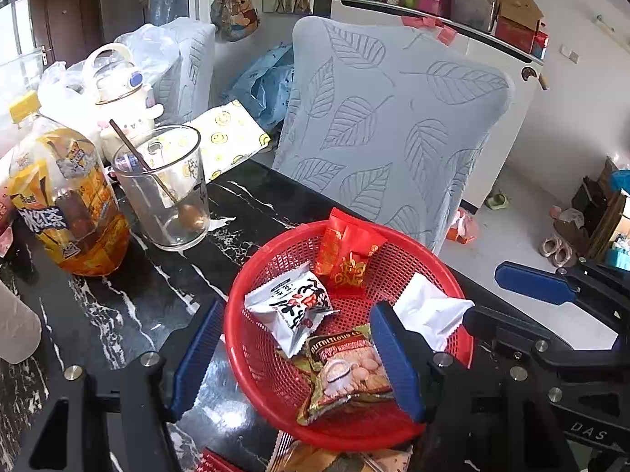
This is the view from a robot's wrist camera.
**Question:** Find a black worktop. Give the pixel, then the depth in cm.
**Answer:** (x=149, y=288), 24.4 cm

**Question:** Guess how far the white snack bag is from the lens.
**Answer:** Around 19.1 cm.

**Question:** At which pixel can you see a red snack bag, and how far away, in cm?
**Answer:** (x=348, y=256), 22.1 cm

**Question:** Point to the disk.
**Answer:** Disk not found.

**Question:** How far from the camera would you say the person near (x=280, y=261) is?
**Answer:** No person in this image.

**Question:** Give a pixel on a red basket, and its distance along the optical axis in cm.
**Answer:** (x=245, y=361), 15.6 cm

